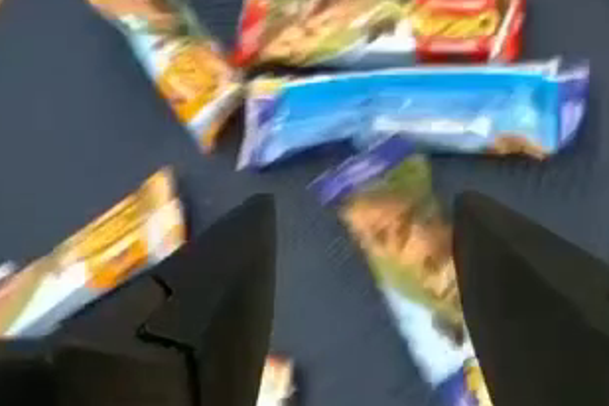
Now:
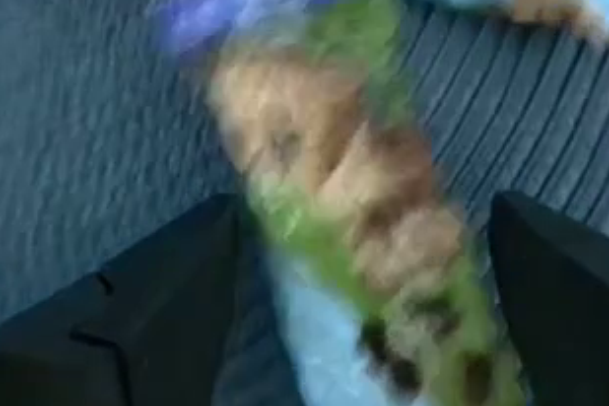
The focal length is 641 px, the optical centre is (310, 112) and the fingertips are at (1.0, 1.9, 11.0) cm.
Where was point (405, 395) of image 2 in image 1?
[458, 342]
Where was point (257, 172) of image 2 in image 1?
[371, 248]
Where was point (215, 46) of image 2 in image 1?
[343, 195]
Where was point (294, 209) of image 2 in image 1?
[391, 263]
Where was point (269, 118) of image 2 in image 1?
[371, 223]
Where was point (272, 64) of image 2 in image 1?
[370, 199]
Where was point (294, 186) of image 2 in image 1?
[389, 252]
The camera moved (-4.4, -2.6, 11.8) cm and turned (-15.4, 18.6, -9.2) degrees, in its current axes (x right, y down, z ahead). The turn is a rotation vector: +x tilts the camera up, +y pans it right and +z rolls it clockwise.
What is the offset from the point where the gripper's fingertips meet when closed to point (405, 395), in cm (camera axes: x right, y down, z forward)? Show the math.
Same point in image 1: (458, 342)
Lens distortion: small
Corrected for the turn = (458, 342) rotated by (15.4, -18.6, 9.2) degrees = (222, 161)
Parallax in y = 161 - 395 = -234 px
Pixels from centre = 161 - 112 = 49 px
Depth = (focal length * move down - pixels from centre * move ahead) / parallax = (641 * (-2.6) - 49 * 11.8) / (-234) = (-1666.6 - 578.2) / (-234) = -2244.8 / (-234) = 9.6 cm
Right of the camera = (x - centre x) * depth / focal length = (405 - 310) * 9.6 / 641 = 1.4 cm
Down from the camera = (y - centre y) * depth / focal length = (395 - 112) * 9.6 / 641 = 4.2 cm
From the fingertips = (right, down, depth) - fingertips = (1.4, 4.2, 9.6) - (1.0, 1.9, 11.0) = (0.4, 2.3, -1.4) cm
Between the fingers? maybe
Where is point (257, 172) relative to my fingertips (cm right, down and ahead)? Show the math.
Same point in image 1: (371, 248)
Lens distortion: small
Corrected for the turn = (371, 248) rotated by (15.4, -18.6, 9.2) degrees = (152, 65)
Parallax in y = 65 - 172 = -107 px
Pixels from centre = 65 - 112 = -47 px
Depth = (focal length * move down - pixels from centre * move ahead) / parallax = (641 * (-2.6) - (-47) * 11.8) / (-107) = (-1666.6 - (-554.6)) / (-107) = -1112 / (-107) = 10.4 cm
Right of the camera = (x - centre x) * depth / focal length = (257 - 310) * 10.4 / 641 = -0.9 cm
Down from the camera = (y - centre y) * depth / focal length = (172 - 112) * 10.4 / 641 = 1.0 cm
From the fingertips = (right, down, depth) - fingertips = (-0.9, 1.0, 10.4) - (1.0, 1.9, 11.0) = (-1.9, -0.9, -0.6) cm
Between the fingers? maybe
